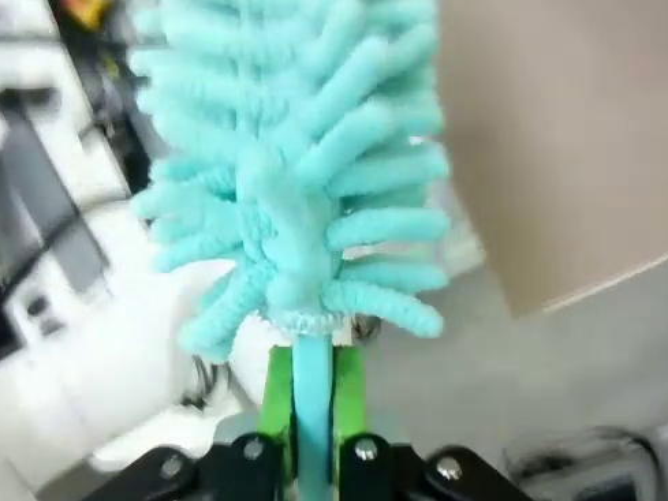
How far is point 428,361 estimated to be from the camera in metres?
1.55

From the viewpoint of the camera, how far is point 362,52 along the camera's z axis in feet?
0.31

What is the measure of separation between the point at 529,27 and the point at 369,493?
554 millimetres

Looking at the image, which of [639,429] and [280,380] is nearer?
[280,380]

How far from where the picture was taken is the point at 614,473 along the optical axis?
1295mm

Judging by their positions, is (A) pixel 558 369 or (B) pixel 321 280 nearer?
(B) pixel 321 280

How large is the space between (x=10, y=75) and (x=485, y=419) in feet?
5.51

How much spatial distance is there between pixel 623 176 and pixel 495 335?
102.4cm

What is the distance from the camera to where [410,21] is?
10.1cm

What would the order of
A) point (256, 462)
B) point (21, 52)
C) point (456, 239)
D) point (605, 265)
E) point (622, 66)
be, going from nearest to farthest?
point (256, 462)
point (622, 66)
point (605, 265)
point (456, 239)
point (21, 52)

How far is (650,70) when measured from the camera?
0.45 meters

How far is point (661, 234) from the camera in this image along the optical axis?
489 millimetres

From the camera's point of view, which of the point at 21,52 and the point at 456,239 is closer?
the point at 456,239

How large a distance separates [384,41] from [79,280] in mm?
979

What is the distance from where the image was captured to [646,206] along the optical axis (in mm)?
490

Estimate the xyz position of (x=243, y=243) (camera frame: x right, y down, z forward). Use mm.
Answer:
(-20, -2, 106)

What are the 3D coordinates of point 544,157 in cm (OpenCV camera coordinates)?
(24.3, -10.7, 52.8)

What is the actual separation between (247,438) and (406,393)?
62.93 inches

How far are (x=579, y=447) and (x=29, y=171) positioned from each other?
1.76 meters

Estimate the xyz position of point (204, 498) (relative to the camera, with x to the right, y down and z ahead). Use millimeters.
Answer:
(-27, 52, 92)

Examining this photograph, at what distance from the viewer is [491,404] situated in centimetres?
150.6

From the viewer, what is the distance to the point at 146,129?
2.955ft

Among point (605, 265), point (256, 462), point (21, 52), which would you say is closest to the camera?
point (256, 462)
